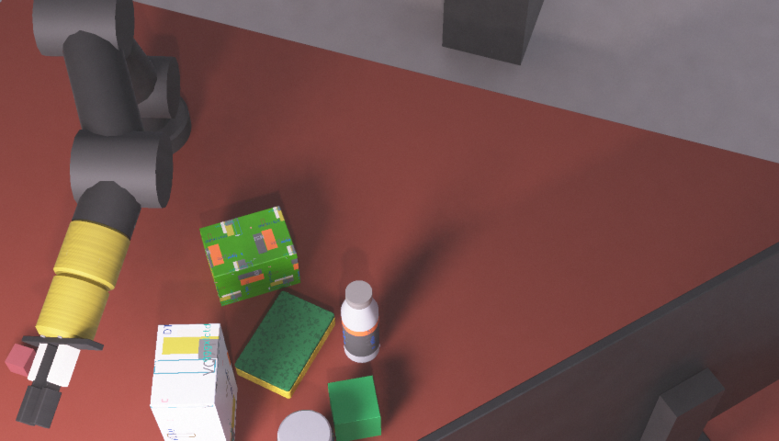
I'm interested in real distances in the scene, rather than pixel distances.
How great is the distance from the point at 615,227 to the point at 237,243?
48.1 centimetres

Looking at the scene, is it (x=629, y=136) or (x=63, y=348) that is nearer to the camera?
(x=63, y=348)

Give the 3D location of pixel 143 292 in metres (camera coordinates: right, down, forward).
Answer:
(-0.305, 0.089, 1.428)

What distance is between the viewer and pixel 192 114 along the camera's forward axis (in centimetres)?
158.5

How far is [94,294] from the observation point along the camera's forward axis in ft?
3.743

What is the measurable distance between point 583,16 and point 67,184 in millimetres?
1522

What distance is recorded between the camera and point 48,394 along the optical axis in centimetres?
111.1

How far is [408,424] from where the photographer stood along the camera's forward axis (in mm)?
1327

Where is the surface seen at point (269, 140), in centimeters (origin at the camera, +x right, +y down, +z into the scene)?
(-16.2, -10.9, 155.9)

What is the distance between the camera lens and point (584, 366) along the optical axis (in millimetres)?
873

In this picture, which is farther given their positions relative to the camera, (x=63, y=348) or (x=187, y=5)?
(x=187, y=5)

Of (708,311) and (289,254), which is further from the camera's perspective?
(289,254)

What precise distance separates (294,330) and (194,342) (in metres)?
0.184

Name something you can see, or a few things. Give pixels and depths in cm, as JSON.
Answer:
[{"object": "bottle", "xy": [360, 322], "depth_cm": 129.3}, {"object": "block", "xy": [20, 359], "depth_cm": 134.9}]

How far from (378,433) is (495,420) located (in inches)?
18.60

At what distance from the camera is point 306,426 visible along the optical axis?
1219 mm

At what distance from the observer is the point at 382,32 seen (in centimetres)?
266.5

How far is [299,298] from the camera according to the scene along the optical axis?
139.3 cm
